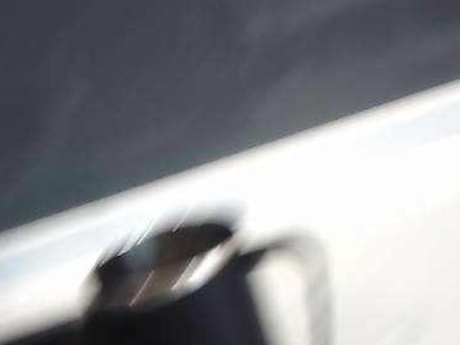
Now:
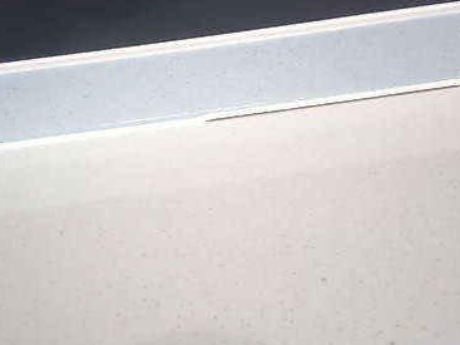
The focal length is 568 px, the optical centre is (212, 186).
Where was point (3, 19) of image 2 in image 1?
[174, 142]
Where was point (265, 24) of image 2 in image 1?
[335, 112]
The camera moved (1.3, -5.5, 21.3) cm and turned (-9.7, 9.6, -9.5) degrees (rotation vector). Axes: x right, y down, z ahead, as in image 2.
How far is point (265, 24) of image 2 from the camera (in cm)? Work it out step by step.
In image 1: (335, 112)
Lens distortion: small
With the camera's turn undone = (335, 112) rotated by (9.7, -9.6, 9.5) degrees = (259, 28)
Parallax in x = 259 − 265 = -6 px, too small to triangulate
Depth ≈ 40.8 cm
